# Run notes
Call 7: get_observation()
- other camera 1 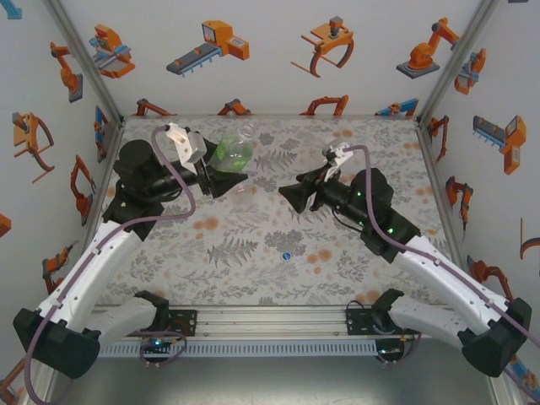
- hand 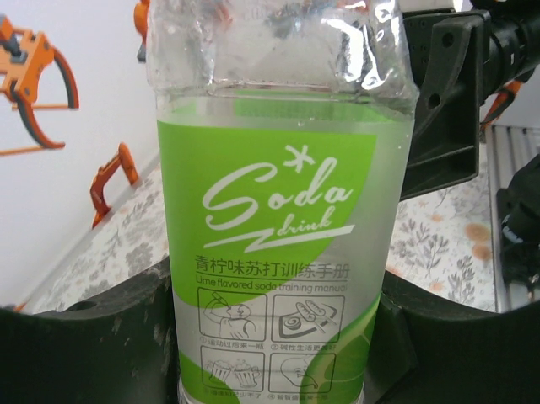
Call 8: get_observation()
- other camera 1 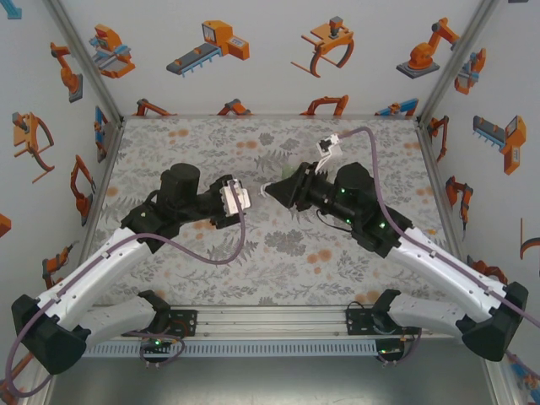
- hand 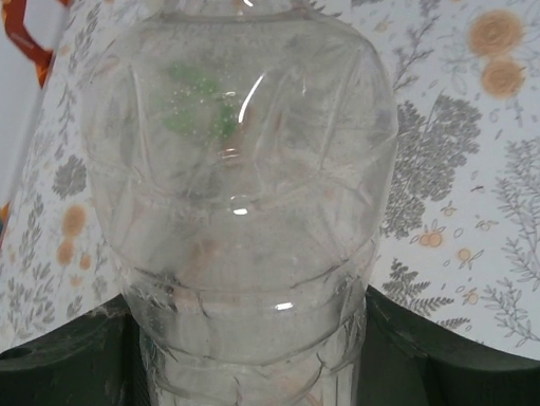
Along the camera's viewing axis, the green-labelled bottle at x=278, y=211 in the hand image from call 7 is 67 mm out.
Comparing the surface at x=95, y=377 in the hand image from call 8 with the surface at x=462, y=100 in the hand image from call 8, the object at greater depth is the surface at x=462, y=100 in the hand image from call 8.
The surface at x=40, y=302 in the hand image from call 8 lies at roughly 501 mm from the camera.
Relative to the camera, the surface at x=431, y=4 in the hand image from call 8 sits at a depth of 384 mm.
